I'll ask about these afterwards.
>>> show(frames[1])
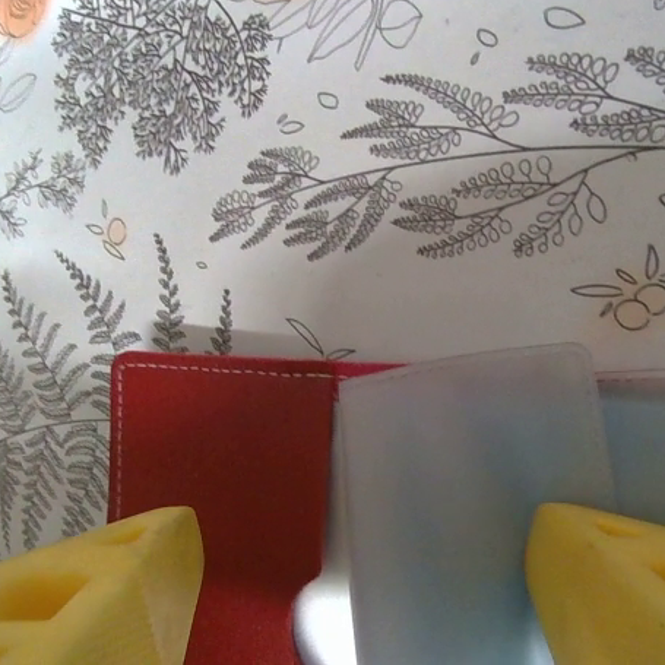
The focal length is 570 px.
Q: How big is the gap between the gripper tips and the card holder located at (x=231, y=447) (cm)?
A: about 4.0 centimetres
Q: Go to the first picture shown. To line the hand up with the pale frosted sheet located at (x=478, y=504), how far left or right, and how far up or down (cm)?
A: 1.8 centimetres right; 0.2 centimetres up
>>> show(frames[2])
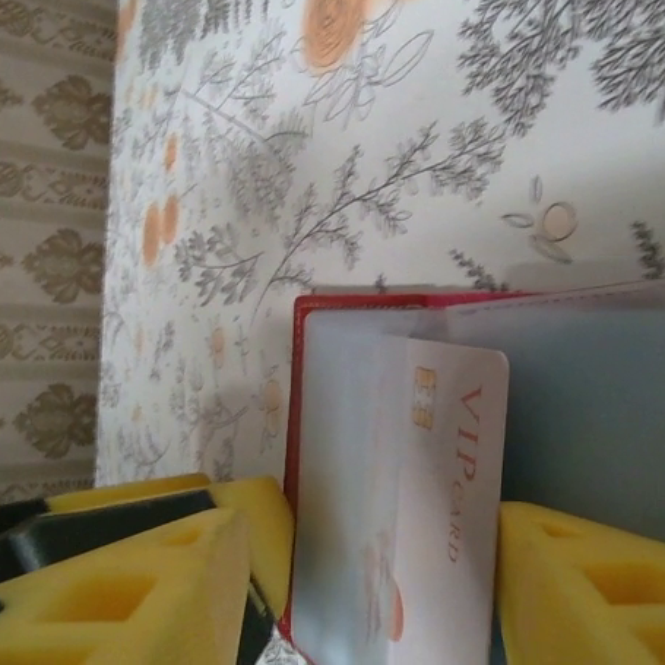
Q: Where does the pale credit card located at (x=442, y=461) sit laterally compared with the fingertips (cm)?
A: 1.2 centimetres right
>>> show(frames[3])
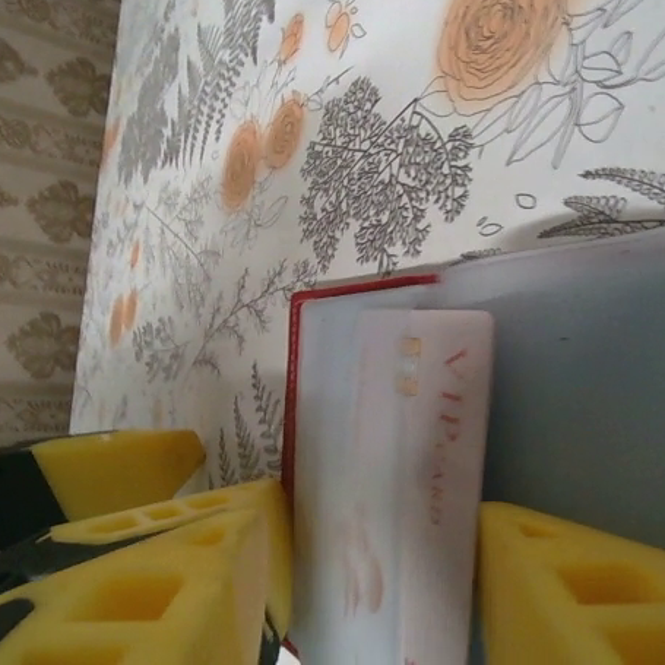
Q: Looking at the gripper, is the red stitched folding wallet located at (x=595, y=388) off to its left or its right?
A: right
